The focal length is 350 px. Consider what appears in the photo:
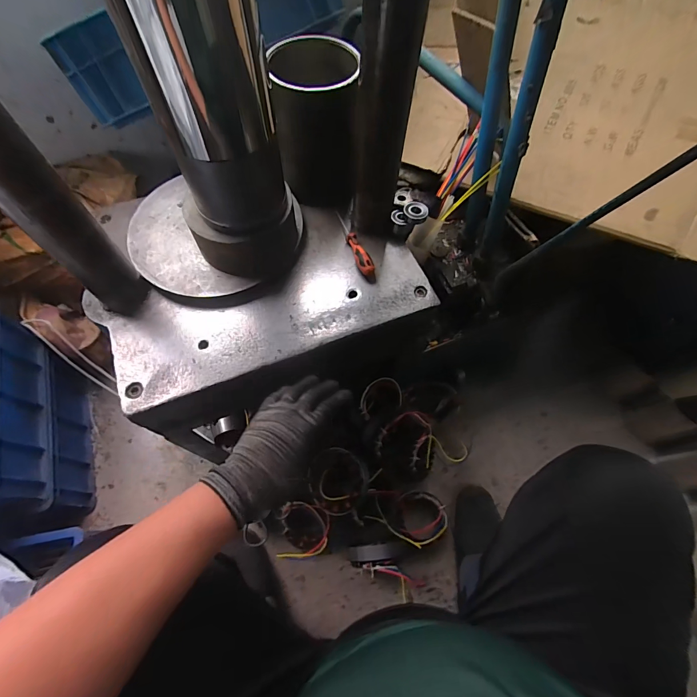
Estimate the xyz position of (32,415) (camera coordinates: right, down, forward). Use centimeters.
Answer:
(-65.1, 13.9, 73.2)

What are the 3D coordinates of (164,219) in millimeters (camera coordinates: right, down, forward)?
(-295, -206, 567)

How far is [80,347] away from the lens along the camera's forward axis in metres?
0.838

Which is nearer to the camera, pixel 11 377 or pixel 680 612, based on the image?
pixel 680 612

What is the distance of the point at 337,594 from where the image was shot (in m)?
0.759

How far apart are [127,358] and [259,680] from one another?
40.6 centimetres

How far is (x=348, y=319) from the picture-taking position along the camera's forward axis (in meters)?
0.519

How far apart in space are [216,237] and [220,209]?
42mm

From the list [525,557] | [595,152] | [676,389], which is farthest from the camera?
[676,389]

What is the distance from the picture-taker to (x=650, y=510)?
0.386 meters

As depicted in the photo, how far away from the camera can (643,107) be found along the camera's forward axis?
24.65 inches

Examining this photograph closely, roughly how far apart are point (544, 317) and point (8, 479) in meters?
1.323

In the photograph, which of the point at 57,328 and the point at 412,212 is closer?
the point at 412,212

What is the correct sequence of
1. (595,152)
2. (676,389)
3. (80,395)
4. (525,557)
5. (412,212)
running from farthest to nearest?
(80,395) > (676,389) > (595,152) > (412,212) > (525,557)

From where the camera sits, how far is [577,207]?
2.055ft

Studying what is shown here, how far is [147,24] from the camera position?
283 mm

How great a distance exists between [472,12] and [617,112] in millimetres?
358

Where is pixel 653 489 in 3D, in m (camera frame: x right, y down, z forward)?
(0.331, 0.153, 0.385)

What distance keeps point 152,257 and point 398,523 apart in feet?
2.270

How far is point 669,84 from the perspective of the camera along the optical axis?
62.0cm

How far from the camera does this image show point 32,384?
751mm

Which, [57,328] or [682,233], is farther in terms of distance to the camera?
[57,328]

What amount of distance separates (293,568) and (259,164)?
30.81 inches
